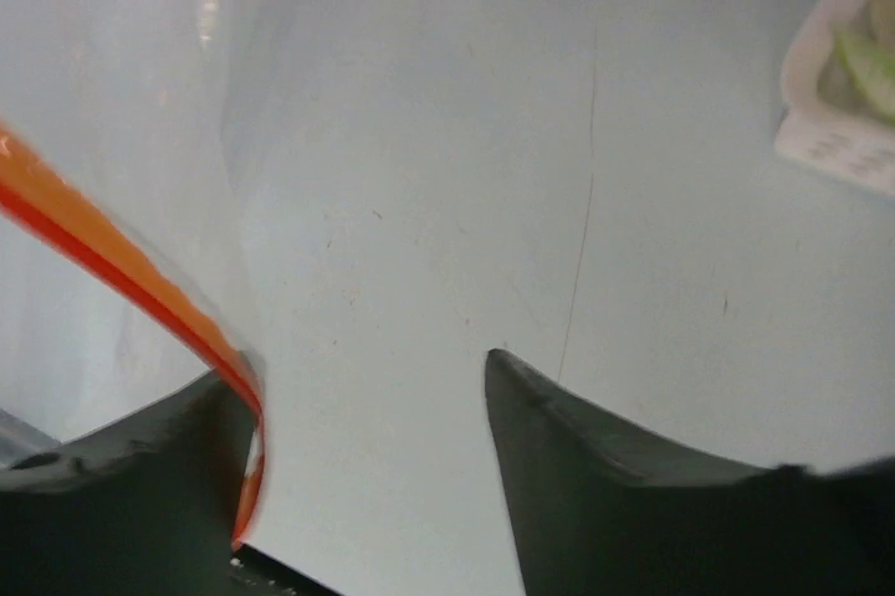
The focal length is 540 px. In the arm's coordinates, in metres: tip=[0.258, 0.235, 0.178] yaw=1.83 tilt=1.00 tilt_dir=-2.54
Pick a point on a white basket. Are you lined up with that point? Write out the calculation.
White basket: pixel (862, 142)
Spot straight below the gripper: (513, 339)
Offset right in the picture: about 0.131 m
Offset up in the picture: about 0.069 m
Picture right, in the arm's axes = (cos(yaw), sin(yaw)) = (cos(1.83), sin(1.83)) = (-0.256, 0.967)
Picture up, in the arm's axes = (-sin(yaw), cos(yaw)) = (-0.967, -0.256)
Move = offset right * picture right + offset up * picture up = 0.131 * (-0.256, 0.967) + 0.069 * (-0.967, -0.256) = (-0.100, 0.109) m
New position = tip + move = (0.258, 0.235) + (-0.100, 0.109) = (0.158, 0.344) m
Distance to move = sqrt((-0.100)^2 + 0.109^2) = 0.148 m
Lined up (within 0.02 m)? 0.148 >= 0.02, so no
